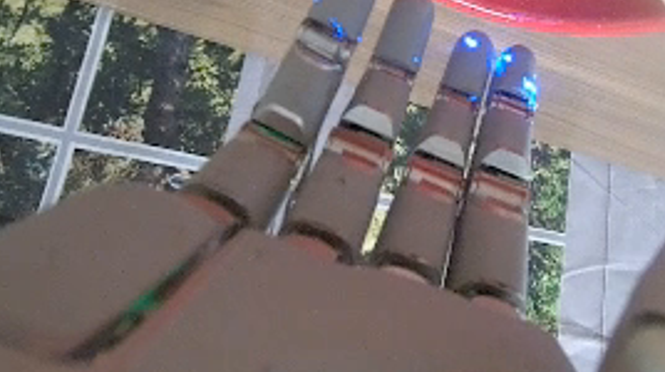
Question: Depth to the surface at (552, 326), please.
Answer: From where the picture was taken, the surface at (552, 326) is about 0.512 m away.

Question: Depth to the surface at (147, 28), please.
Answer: From where the picture was taken, the surface at (147, 28) is about 0.523 m away.

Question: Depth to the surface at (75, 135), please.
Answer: From where the picture was taken, the surface at (75, 135) is about 0.513 m away.

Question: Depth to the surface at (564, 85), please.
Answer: From where the picture was taken, the surface at (564, 85) is about 0.388 m away.

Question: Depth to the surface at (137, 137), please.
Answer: From where the picture was taken, the surface at (137, 137) is about 0.514 m away.

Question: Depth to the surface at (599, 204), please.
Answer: From where the picture was taken, the surface at (599, 204) is about 0.532 m away.

